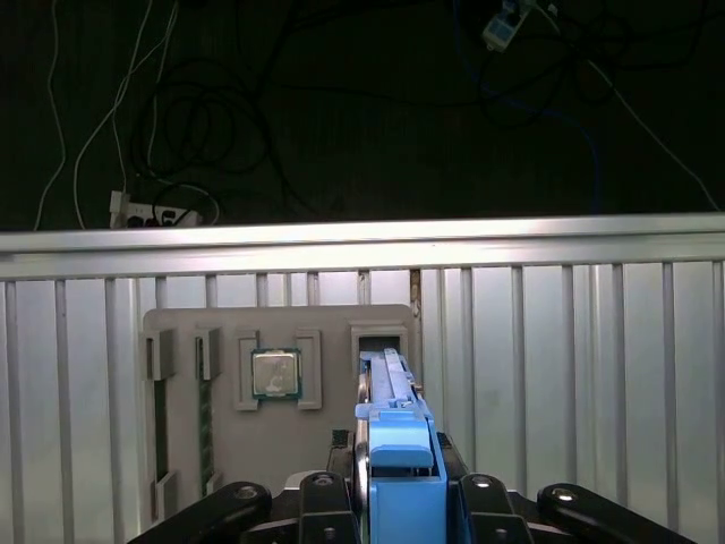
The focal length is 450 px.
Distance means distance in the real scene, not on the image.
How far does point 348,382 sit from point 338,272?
85mm

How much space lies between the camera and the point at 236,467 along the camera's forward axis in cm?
34.4

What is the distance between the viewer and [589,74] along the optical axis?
119.2cm

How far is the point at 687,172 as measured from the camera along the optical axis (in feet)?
3.940

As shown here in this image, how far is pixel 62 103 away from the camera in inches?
47.14

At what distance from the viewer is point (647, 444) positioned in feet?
1.153

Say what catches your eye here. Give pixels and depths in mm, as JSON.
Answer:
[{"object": "disk", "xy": [392, 397], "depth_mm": 177}, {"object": "processor chip", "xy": [276, 373], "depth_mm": 330}, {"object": "grey fixture plate", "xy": [228, 455], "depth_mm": 344}]

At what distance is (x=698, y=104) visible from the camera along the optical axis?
1201 millimetres

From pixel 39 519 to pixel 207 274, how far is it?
0.235 m

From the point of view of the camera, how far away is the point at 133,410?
35.0 centimetres

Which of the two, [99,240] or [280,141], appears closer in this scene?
[99,240]

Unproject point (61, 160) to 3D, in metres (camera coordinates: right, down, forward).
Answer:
(-0.811, -0.317, 1.195)

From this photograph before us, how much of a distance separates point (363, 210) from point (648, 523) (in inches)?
43.96

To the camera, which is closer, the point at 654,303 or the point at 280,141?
the point at 654,303

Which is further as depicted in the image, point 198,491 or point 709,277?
point 709,277

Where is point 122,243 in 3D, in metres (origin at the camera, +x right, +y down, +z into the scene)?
(-0.188, -0.027, 0.349)

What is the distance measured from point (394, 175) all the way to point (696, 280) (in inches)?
35.39

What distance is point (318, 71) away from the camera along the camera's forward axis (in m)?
1.184
